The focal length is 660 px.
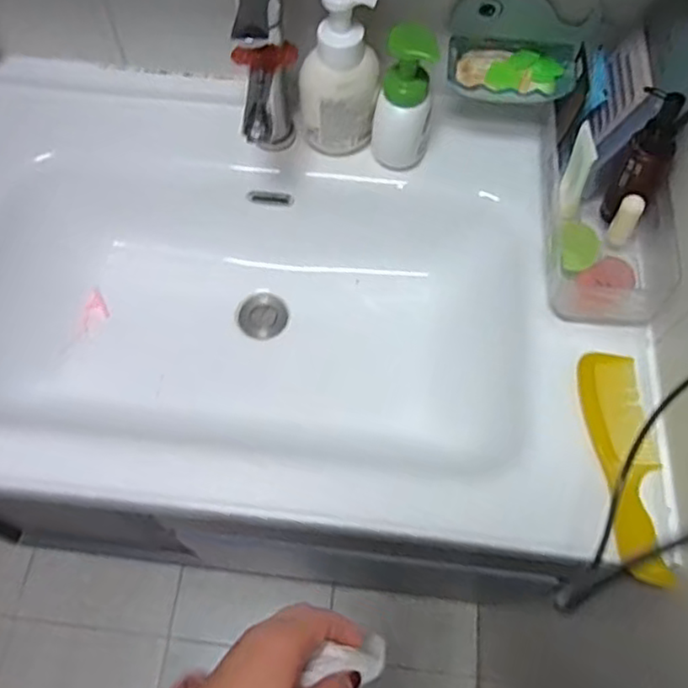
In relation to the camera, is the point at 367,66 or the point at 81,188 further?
the point at 81,188

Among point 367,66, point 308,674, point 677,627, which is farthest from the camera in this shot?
point 367,66

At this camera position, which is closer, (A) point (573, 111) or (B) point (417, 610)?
(A) point (573, 111)

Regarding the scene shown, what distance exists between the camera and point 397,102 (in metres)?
0.685

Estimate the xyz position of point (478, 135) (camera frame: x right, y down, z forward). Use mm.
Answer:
(157, -245, 761)

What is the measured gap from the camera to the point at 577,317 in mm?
652

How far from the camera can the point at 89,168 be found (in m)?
0.768

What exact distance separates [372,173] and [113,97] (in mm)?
325

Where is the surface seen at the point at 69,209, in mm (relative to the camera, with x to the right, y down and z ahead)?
(-324, -160, 770)

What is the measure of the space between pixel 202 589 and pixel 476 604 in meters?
0.541

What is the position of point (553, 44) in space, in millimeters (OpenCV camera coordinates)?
(222, -318, 685)

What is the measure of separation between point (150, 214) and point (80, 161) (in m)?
0.100

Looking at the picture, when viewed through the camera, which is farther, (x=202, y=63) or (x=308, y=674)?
(x=202, y=63)

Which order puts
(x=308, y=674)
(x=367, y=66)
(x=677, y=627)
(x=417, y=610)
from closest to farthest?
(x=308, y=674) → (x=677, y=627) → (x=367, y=66) → (x=417, y=610)

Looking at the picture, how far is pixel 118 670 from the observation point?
134.8cm

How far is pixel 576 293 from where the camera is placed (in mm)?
647

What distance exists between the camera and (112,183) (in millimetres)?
784

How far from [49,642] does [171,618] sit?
0.793 ft

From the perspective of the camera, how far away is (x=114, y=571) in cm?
138.2

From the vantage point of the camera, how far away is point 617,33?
2.181 feet

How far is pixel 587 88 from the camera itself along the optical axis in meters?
0.665

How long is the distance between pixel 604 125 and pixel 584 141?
0.190 ft

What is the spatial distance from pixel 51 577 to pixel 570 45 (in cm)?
133.2
